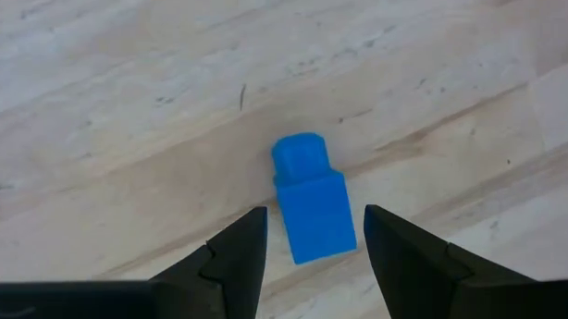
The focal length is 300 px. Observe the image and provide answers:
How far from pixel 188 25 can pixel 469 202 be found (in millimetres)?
194

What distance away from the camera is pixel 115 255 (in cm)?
17.0

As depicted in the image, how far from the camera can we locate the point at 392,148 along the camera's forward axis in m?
0.175

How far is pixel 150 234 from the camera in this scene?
17.0 centimetres

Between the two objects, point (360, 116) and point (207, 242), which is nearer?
point (207, 242)

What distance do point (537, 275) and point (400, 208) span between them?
11.3 cm

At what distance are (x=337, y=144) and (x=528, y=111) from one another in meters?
0.120

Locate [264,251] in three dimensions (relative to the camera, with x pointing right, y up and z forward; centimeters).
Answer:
(-0.6, -3.0, 9.7)

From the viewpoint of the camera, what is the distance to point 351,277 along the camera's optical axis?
186 mm

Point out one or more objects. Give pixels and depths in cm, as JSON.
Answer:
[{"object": "blue block", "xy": [311, 202], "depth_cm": 14.4}]

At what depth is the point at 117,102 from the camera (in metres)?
0.157

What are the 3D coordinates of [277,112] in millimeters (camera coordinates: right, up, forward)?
(-4, 26, 166)

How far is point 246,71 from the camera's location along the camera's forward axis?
6.34 inches

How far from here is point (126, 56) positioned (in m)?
0.154

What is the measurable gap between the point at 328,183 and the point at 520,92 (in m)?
0.135

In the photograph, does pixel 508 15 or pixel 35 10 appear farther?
pixel 508 15

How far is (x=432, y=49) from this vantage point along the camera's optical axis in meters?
0.168

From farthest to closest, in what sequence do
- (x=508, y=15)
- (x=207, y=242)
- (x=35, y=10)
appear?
(x=508, y=15)
(x=35, y=10)
(x=207, y=242)
